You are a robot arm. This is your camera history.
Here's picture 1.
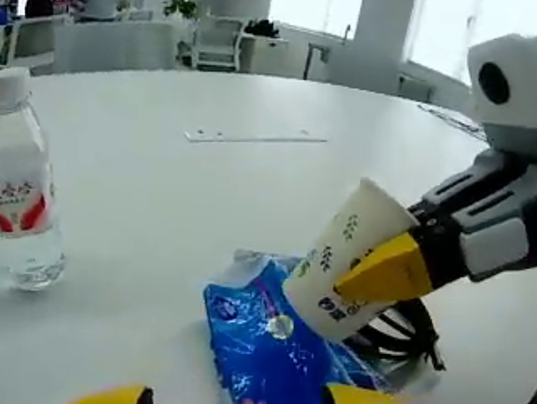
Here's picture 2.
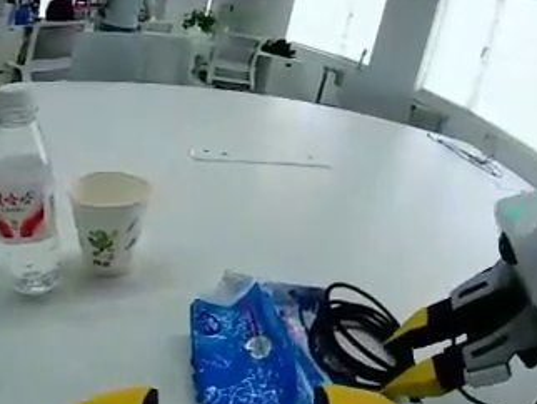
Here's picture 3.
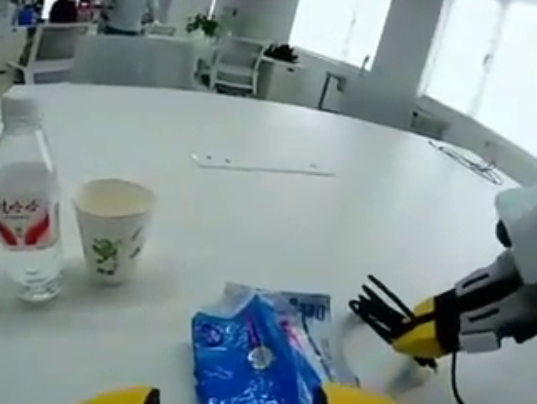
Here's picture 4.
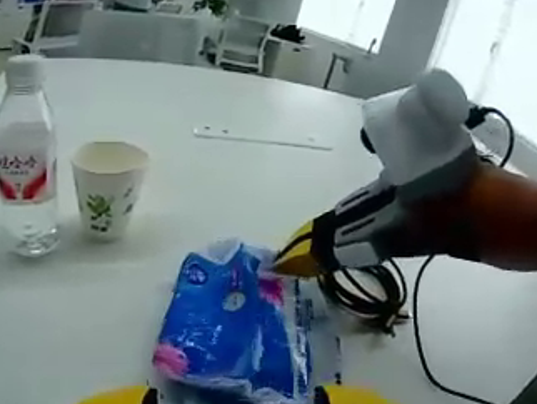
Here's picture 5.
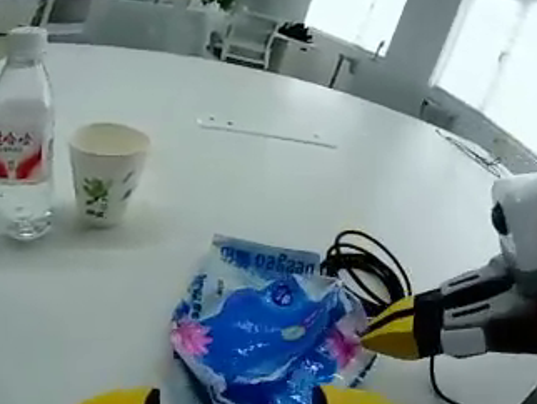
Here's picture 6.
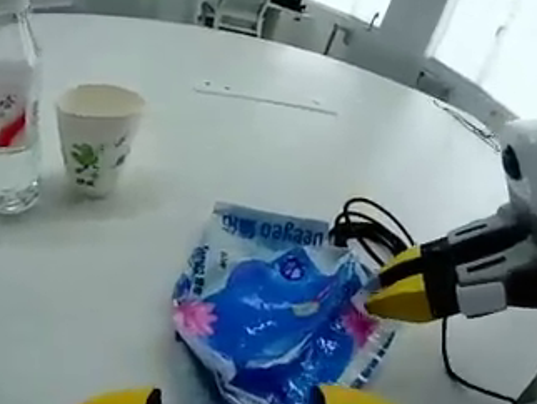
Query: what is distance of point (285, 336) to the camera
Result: It's roughly 21 centimetres from the lens.
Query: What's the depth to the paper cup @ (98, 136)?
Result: 24 centimetres, roughly.
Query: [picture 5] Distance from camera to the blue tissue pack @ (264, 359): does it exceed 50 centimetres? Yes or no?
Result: No.
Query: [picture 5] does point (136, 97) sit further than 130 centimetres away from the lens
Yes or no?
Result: No.
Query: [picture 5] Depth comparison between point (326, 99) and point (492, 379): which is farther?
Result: Probably point (326, 99).
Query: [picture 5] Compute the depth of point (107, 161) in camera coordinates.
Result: Looks like 26 centimetres.
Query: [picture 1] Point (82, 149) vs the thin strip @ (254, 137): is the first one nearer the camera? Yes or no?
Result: Yes.
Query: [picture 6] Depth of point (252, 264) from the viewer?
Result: Roughly 26 centimetres from the viewpoint.
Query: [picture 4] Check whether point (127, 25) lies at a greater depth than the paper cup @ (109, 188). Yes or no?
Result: Yes.
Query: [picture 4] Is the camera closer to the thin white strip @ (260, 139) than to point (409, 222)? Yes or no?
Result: No.
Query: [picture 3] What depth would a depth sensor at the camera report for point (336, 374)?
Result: 27 centimetres from the camera.
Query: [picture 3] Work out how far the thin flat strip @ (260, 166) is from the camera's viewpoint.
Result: About 65 centimetres.
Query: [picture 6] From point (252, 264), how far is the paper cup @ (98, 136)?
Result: Roughly 15 centimetres.
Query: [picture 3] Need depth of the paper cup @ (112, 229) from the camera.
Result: Its depth is about 27 centimetres.
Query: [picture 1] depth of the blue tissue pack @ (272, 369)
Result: It's roughly 21 centimetres from the lens.
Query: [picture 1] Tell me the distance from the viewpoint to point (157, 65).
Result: It's roughly 113 centimetres from the lens.
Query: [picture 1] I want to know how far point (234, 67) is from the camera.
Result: Point (234, 67) sits about 331 centimetres away.
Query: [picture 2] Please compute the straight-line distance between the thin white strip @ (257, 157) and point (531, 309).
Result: ~54 centimetres
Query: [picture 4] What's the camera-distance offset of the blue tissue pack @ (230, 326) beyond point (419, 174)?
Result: The blue tissue pack @ (230, 326) is 4 centimetres farther back.
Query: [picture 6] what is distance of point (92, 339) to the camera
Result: Point (92, 339) sits about 18 centimetres away.
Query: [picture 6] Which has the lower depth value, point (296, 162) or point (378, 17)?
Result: Looks like point (296, 162).
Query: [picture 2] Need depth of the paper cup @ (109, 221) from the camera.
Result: Estimated at 27 centimetres.
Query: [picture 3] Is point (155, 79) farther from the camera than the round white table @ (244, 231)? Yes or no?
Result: Yes.
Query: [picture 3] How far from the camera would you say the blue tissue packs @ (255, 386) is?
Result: 22 centimetres.
